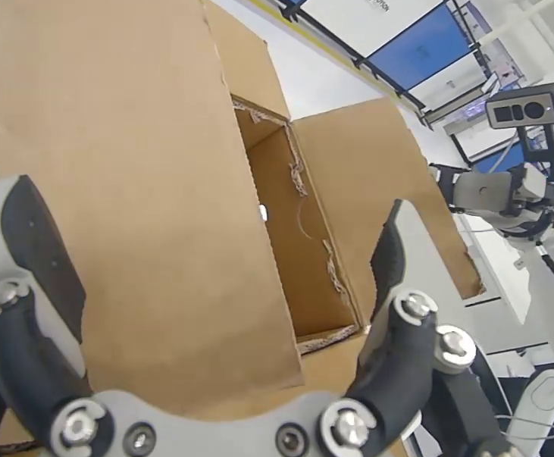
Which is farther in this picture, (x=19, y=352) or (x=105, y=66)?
(x=105, y=66)

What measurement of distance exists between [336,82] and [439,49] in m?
1.415

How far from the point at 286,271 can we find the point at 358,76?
369.9 centimetres

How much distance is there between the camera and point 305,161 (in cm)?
41.0

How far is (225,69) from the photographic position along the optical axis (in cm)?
34.3

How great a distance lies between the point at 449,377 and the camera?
89 millimetres

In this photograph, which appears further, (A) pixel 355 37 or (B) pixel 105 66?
(A) pixel 355 37

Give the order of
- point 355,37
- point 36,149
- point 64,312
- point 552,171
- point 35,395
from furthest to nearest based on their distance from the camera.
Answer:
point 355,37, point 552,171, point 36,149, point 64,312, point 35,395

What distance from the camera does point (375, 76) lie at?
4.000m

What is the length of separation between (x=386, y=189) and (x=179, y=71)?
0.959ft

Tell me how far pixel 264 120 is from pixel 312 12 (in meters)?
3.026

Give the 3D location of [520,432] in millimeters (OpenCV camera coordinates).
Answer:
(1018, 859, 1714)

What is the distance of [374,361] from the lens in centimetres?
8.5

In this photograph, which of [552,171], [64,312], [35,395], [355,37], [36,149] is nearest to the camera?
[35,395]

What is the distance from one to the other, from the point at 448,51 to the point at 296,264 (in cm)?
425.8

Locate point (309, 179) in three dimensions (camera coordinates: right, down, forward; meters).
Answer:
(0.035, -0.054, 0.403)

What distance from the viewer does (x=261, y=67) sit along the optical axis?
15.91 inches

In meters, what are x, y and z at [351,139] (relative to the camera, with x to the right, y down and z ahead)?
(0.084, -0.102, 0.419)

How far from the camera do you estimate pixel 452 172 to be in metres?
0.412

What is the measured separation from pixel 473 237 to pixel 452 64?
3.346 metres

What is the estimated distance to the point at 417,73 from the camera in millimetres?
4095

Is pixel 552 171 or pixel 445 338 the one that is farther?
pixel 552 171

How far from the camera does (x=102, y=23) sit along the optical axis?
0.535 feet
